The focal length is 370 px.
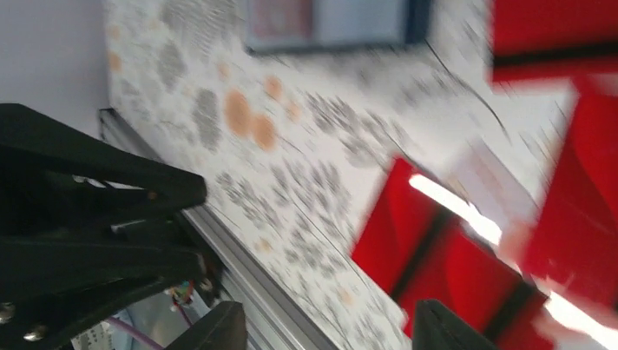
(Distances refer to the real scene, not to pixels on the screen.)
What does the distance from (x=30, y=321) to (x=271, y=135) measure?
0.195 meters

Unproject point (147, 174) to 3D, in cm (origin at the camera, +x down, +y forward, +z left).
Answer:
(0.0, 15.1, 6.4)

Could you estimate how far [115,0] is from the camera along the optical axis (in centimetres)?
50.4

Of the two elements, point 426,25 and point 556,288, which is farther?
point 426,25

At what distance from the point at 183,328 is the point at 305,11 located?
0.441m

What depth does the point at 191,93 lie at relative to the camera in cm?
38.8

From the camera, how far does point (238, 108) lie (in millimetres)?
328

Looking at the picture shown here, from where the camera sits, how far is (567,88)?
144mm

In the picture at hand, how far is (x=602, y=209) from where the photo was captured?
0.460 ft

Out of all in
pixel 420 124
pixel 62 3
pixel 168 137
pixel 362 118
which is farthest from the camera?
pixel 62 3

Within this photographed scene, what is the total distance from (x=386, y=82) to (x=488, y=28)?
6.0 centimetres

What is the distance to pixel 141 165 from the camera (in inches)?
6.01

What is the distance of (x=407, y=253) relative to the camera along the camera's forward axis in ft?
0.710

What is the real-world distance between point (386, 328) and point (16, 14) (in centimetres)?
60.9

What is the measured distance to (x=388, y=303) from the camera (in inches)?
9.29

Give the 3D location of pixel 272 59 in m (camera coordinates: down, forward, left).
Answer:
(-0.085, 0.280, 0.027)

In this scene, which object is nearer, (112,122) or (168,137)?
(168,137)

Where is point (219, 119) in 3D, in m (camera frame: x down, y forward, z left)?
(-0.052, 0.355, 0.084)

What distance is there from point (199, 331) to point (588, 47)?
0.535 feet

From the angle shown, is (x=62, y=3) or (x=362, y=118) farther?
(x=62, y=3)

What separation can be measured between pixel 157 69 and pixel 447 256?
0.387 meters

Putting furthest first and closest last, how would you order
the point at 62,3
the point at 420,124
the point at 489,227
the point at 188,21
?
the point at 62,3 > the point at 188,21 > the point at 420,124 > the point at 489,227

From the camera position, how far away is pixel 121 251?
0.425 feet
